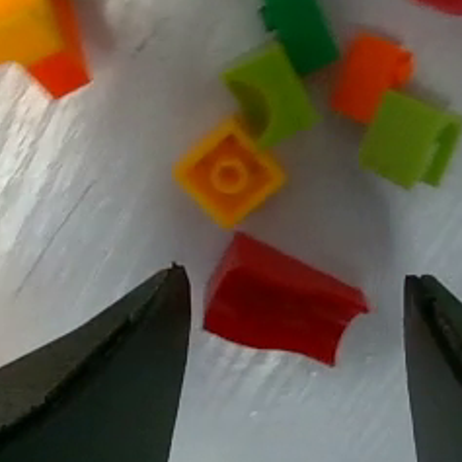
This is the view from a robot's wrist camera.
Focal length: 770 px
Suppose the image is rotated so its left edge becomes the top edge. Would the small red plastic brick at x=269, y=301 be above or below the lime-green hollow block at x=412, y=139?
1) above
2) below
1
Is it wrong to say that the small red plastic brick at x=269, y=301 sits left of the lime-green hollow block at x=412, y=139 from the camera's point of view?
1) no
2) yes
1
